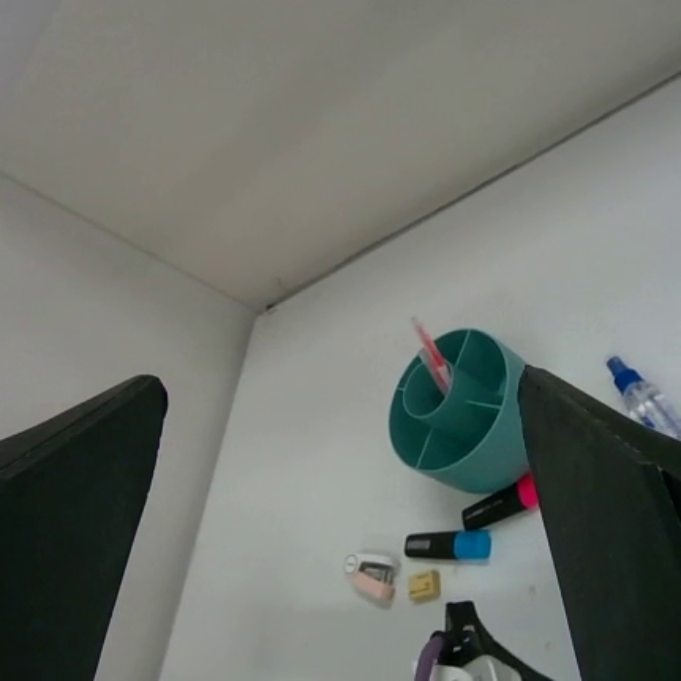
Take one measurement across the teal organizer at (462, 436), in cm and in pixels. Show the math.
Real size ≈ 15.6 cm
Opposite edges: (454, 331), (459, 489)
Size in pixels = √((459 − 454)² + (489 − 331)²) = 158 px
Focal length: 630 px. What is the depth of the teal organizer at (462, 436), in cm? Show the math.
Depth = focal length × real size / size in pixels = 630 × 15.6 / 158 = 62.2 cm
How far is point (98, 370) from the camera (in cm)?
102.5
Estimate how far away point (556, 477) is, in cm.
12.1
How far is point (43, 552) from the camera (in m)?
0.09
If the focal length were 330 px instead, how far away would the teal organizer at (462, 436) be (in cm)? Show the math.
Depth = focal length × real size / size in pixels = 330 × 15.6 / 158 = 32.6 cm
